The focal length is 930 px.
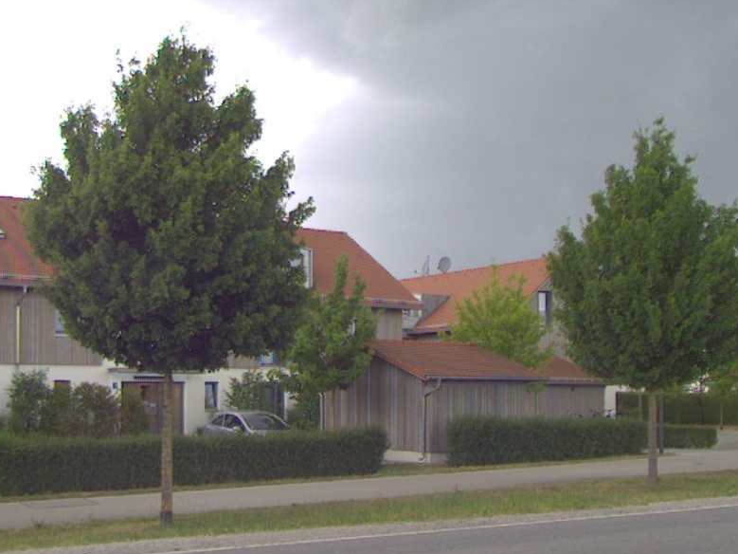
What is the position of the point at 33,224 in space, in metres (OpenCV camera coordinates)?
(-4.87, -0.78, 13.12)

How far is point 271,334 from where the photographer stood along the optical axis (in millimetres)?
14069

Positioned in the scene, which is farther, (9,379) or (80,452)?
(9,379)

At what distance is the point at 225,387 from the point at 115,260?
25745 mm

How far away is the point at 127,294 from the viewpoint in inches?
490

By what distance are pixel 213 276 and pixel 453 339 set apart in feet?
64.6

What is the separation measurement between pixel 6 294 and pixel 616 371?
22.6m

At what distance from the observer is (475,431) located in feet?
86.0

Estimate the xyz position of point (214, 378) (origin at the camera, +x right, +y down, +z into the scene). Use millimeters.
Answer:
(-6610, 4133, 39398)

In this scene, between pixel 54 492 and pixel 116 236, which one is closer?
pixel 116 236

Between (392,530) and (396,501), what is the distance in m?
5.67

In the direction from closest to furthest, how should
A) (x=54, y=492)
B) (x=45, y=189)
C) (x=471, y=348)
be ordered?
(x=45, y=189) → (x=54, y=492) → (x=471, y=348)

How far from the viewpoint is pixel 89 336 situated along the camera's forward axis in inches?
525

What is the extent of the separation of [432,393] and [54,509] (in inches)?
571

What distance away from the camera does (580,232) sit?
74.6 feet

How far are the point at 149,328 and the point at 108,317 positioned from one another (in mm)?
581

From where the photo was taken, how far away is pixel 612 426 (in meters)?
30.1

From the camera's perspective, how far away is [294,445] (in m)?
22.5

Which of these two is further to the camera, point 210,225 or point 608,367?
point 608,367

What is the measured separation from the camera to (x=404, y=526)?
1099 cm

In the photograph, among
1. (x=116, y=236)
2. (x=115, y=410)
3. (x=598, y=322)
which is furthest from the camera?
(x=115, y=410)

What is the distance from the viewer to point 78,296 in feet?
43.2

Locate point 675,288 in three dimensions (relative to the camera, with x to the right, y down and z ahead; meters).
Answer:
(5.95, 0.29, 20.08)
